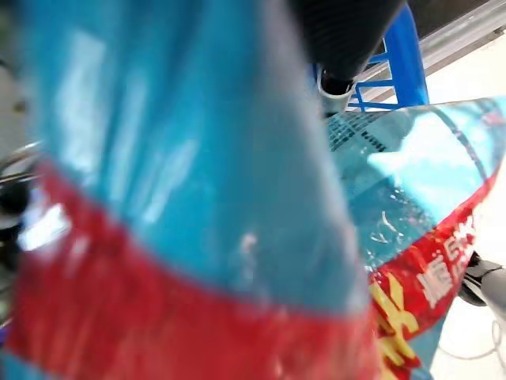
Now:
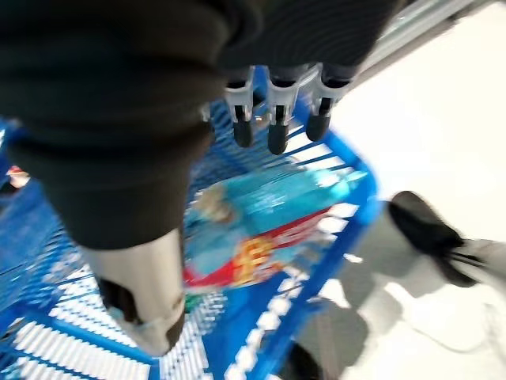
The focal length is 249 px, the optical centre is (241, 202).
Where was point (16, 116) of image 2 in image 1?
moved
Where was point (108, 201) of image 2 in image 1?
moved
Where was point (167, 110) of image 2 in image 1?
moved
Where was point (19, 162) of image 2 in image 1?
moved
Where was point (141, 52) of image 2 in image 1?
moved
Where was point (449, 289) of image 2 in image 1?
[469, 309]
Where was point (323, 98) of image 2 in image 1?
moved
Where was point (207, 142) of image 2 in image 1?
moved
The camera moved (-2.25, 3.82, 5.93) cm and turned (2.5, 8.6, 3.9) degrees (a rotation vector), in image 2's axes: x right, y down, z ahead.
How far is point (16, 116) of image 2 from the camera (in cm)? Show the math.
In image 1: it moved, so can't triangulate
Depth ≈ 5.3 cm
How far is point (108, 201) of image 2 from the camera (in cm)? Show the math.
In image 1: it moved, so can't triangulate
Depth ≈ 6.7 cm
